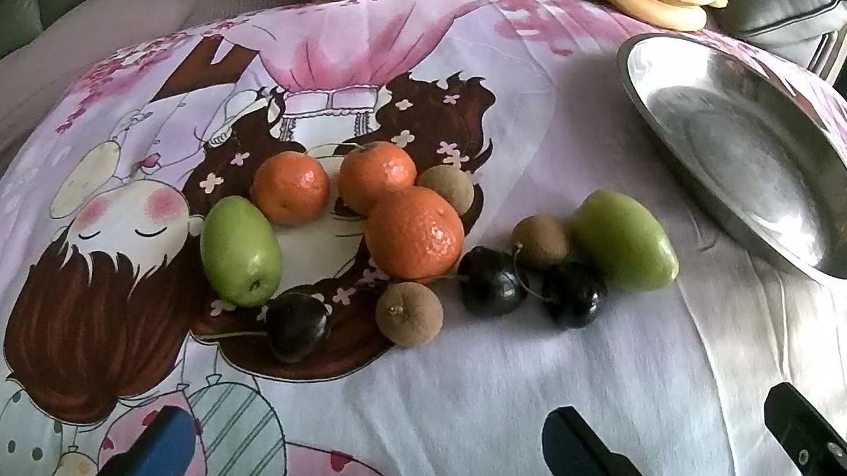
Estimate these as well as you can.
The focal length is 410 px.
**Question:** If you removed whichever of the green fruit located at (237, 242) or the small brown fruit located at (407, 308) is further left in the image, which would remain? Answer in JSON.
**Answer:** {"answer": "the small brown fruit"}

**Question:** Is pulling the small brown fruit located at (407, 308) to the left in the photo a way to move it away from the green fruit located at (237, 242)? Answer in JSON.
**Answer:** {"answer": "no"}

